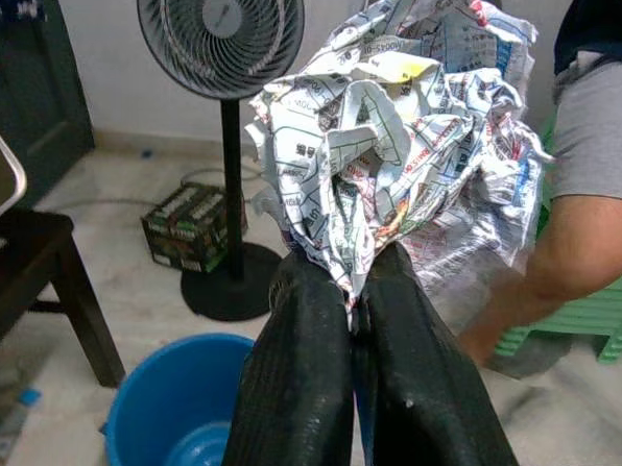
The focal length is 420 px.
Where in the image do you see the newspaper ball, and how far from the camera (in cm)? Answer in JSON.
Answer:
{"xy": [396, 146], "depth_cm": 9.4}

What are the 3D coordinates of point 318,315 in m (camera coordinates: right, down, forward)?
(0.001, 0.013, 0.066)

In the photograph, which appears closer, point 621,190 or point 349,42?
point 349,42

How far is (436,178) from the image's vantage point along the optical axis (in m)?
0.098

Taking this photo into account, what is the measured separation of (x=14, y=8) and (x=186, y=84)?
2.433ft

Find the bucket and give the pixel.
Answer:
[174, 416]

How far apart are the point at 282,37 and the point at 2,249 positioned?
528 millimetres

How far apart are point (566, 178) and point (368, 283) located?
72.4 cm

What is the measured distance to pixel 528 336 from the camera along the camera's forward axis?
1.082 metres

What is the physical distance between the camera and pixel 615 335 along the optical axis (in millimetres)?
983

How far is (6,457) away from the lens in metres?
0.782

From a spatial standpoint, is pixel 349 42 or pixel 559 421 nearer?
pixel 349 42

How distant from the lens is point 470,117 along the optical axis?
0.103 meters

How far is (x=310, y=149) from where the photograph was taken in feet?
0.289

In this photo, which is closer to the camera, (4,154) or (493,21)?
(493,21)

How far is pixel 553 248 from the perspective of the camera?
663mm

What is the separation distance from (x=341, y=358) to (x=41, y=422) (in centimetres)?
100.5

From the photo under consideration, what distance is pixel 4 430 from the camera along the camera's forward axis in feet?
2.664

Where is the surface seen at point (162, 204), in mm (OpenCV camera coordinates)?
(-411, -77, 1173)
